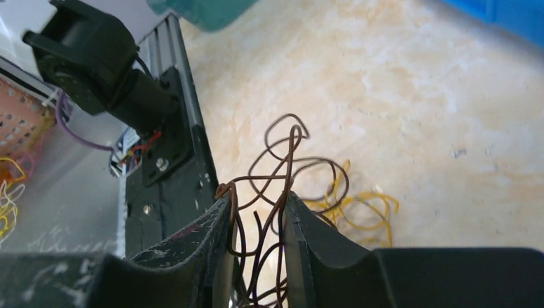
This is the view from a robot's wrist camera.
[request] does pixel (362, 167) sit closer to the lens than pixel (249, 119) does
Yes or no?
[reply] yes
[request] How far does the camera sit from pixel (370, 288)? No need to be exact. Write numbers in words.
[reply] four centimetres
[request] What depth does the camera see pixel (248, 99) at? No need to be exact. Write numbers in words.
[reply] thirty-two centimetres
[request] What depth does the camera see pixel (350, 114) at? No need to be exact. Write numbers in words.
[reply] twenty-four centimetres
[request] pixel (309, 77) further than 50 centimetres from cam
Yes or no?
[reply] no
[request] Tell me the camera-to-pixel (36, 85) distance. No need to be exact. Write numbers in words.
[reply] fifty-nine centimetres
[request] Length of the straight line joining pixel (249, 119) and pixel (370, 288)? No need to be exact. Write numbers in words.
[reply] twenty-seven centimetres
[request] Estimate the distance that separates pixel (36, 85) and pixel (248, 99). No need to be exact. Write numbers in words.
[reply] fifty-two centimetres
